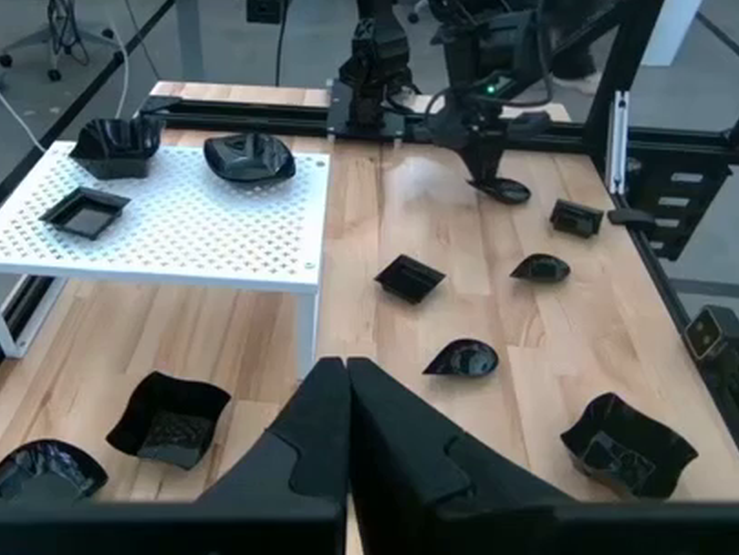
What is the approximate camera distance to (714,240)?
7.895 feet

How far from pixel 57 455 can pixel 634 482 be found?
0.482 metres

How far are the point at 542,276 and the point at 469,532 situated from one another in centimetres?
71.7

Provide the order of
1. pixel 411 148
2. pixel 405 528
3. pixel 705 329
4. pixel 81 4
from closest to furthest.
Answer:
pixel 405 528 < pixel 705 329 < pixel 411 148 < pixel 81 4

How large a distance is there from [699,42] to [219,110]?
12.486 feet

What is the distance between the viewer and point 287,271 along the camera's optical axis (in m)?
0.512

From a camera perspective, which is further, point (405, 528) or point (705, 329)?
point (705, 329)

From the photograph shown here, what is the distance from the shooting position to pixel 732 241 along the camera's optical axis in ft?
7.891

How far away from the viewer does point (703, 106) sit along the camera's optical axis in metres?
3.125

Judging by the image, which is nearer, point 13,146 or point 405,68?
point 405,68

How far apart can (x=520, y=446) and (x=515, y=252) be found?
0.298 metres

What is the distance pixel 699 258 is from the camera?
7.566ft

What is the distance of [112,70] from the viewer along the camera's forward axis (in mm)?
3034

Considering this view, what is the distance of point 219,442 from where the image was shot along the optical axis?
0.526m

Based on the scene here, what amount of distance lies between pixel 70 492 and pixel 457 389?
0.369 m

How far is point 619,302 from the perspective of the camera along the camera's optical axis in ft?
2.410

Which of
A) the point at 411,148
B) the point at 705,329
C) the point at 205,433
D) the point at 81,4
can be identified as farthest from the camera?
the point at 81,4

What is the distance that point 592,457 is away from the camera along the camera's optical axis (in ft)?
1.758

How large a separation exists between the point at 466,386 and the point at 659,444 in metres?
0.172

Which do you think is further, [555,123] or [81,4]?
[81,4]

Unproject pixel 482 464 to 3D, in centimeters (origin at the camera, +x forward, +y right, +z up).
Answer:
(6.8, 1.2, -2.1)

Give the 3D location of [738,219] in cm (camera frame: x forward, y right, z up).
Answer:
(252.2, 144.0, 22.5)

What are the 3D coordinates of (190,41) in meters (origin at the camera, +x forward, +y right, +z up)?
(2.347, -0.733, 0.965)
